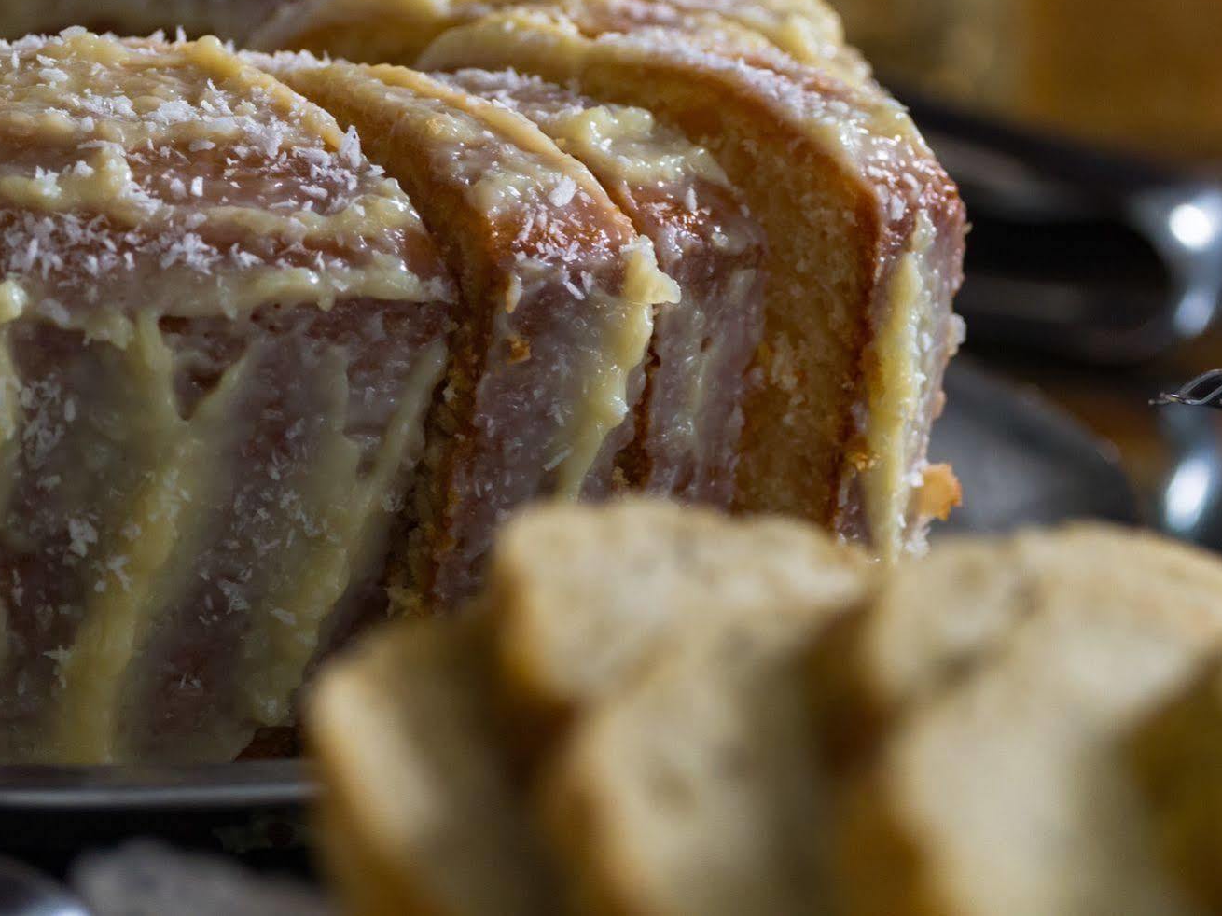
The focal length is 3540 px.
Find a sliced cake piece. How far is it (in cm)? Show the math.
Position in the image: (516, 306)
Edges: (452, 86), (546, 492)
Size in the image = √((546 - 452)² + (492 - 86)²) = 417 px
Real size ≈ 5.8 cm
Distance from the camera = focal length × real size / size in the image = 3540 × 5.8 / 417 = 49.2 cm
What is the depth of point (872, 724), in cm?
40.3
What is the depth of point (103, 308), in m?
0.477
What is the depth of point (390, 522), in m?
0.498
